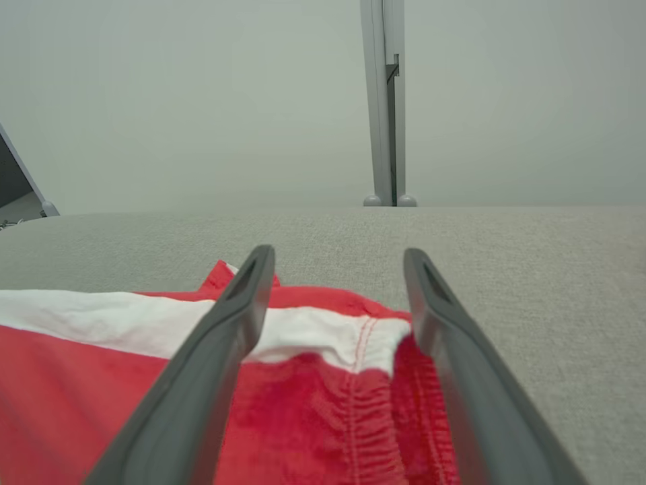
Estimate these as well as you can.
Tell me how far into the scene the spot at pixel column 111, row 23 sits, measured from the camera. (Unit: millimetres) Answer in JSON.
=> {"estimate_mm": 645}
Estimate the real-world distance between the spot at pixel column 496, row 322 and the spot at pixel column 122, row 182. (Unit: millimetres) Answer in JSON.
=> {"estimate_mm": 919}
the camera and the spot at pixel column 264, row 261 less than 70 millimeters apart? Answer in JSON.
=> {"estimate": false}
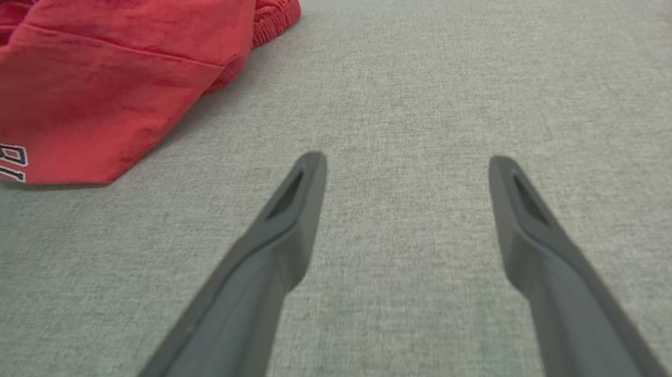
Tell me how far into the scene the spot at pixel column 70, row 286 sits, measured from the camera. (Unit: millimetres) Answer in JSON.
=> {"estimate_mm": 181}
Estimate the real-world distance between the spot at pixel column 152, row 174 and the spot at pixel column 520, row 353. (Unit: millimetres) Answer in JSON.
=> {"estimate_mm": 178}
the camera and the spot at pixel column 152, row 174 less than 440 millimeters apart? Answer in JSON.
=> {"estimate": true}
